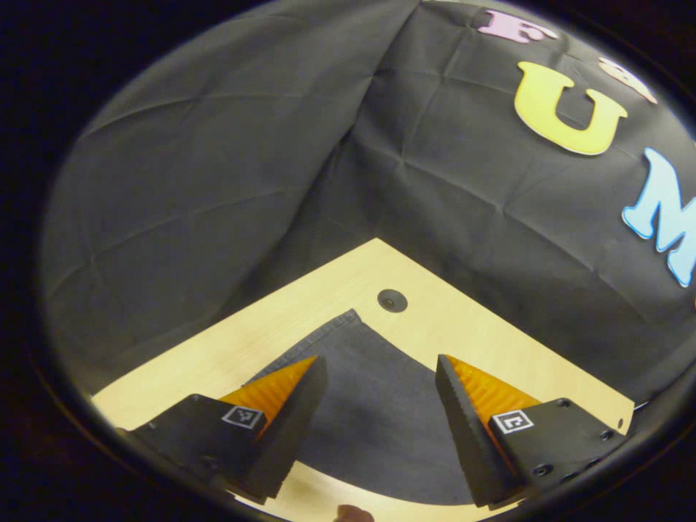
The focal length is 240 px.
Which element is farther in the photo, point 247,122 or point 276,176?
point 276,176

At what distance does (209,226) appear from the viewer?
2.475 feet

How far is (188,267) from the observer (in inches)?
29.02

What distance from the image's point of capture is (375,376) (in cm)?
30.0

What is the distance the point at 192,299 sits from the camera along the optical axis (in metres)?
0.801

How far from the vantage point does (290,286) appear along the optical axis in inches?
17.14

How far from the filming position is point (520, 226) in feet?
1.698

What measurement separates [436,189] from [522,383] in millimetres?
689

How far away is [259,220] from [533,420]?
3.408 ft

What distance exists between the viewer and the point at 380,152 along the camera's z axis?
0.845m

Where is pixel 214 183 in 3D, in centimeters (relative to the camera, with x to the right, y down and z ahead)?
(-47.6, -30.1, 67.4)

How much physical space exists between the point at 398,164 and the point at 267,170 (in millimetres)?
506

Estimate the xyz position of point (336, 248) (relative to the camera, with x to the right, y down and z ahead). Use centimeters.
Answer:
(-6.5, -7.5, 122.5)

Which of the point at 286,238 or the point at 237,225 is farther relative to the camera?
the point at 286,238

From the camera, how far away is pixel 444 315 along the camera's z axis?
43.7 cm

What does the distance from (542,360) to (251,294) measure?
1261mm

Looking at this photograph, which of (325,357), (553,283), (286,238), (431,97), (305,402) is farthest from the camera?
(286,238)

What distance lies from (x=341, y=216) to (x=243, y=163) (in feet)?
1.852

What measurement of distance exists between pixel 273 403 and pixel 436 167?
807mm

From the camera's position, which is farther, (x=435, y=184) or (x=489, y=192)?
(x=435, y=184)

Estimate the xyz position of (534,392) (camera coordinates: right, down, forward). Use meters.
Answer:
(0.356, 0.301, 0.275)

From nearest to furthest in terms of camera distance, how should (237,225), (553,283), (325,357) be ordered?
(325,357)
(553,283)
(237,225)

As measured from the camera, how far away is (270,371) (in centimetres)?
27.7
